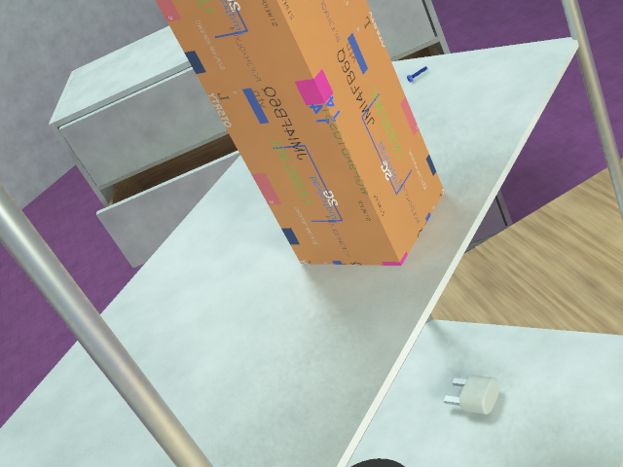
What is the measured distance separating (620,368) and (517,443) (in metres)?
0.116

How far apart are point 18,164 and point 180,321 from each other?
3.452m

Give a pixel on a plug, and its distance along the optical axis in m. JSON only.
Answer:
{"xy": [475, 394], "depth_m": 0.773}

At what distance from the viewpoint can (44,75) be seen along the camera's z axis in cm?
377.8

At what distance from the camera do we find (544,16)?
3.130m

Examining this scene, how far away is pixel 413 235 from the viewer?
0.489 meters

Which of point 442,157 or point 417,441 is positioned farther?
point 417,441

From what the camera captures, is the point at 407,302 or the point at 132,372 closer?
the point at 132,372

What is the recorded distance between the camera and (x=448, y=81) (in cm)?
63.3

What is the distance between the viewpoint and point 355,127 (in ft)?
1.454

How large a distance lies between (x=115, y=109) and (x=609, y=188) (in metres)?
1.071

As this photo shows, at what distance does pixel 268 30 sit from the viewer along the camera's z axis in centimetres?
40.8

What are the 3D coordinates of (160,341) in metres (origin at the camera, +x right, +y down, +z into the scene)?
(-0.093, 0.066, 0.521)

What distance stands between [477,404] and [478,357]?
3.10 inches

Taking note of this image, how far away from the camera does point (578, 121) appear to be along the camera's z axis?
2.497m

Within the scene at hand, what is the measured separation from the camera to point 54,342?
2749 millimetres

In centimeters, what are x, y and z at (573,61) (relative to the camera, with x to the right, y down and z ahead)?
(85.7, -56.1, 278.0)

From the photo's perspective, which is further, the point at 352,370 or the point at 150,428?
the point at 352,370
